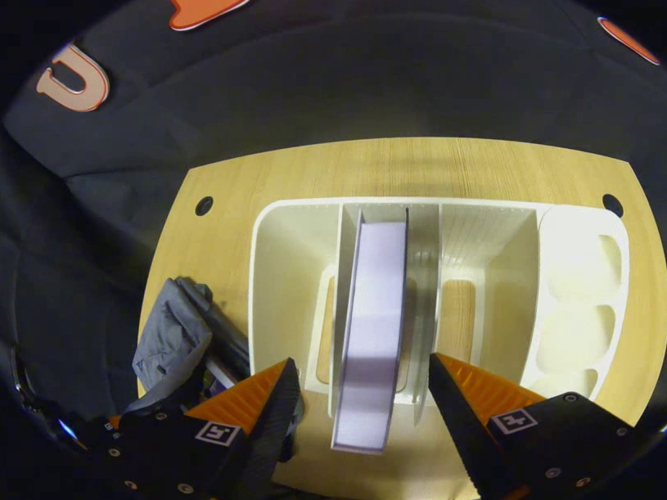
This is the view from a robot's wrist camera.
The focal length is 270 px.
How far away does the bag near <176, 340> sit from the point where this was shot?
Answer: Depth: 37.8 cm.
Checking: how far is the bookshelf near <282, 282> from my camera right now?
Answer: 29.3 cm or so.
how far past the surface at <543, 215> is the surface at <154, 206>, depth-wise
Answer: Approximately 50.0 cm.
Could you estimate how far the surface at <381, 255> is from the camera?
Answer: It's about 13.9 cm away.
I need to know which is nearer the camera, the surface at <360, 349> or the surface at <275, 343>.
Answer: The surface at <360, 349>, I think.
